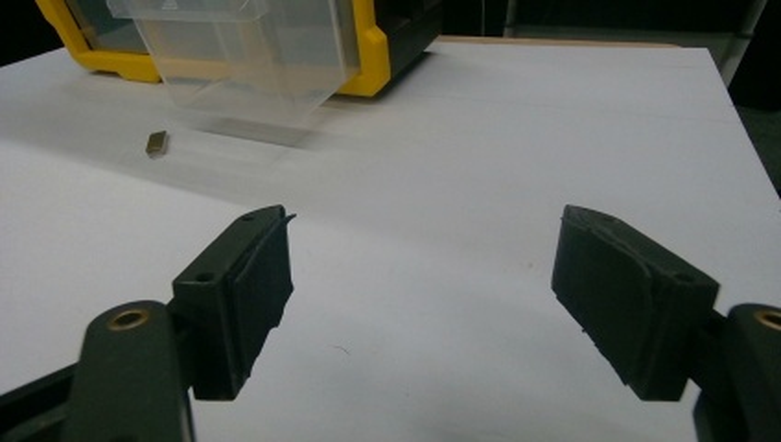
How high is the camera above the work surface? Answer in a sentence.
It's 13.6 cm up.

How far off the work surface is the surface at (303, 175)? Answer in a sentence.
Its height is 0.0 cm.

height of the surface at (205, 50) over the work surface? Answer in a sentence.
Its height is 6.9 cm.

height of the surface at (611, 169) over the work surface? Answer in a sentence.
It's 0.0 cm up.

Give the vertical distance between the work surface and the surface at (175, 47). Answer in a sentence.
It's 6.9 cm up.

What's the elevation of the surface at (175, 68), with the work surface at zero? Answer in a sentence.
It's 5.4 cm up.

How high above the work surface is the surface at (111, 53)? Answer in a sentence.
It's 2.4 cm up.

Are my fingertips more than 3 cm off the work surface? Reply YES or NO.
YES

